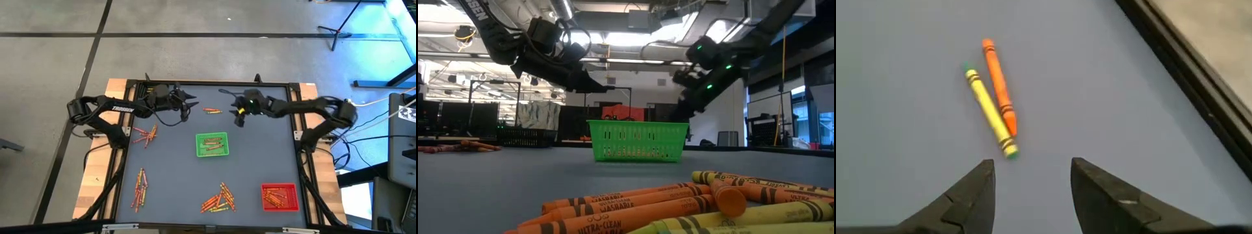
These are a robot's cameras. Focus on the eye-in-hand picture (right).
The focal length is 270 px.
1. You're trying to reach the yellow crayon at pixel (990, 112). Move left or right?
From what I can see, left.
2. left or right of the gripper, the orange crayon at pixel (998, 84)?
Left, judging by the image.
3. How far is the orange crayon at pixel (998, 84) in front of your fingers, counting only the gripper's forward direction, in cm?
That'd be 11.1 centimetres.
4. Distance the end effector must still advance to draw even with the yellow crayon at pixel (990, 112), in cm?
About 9.3 centimetres.
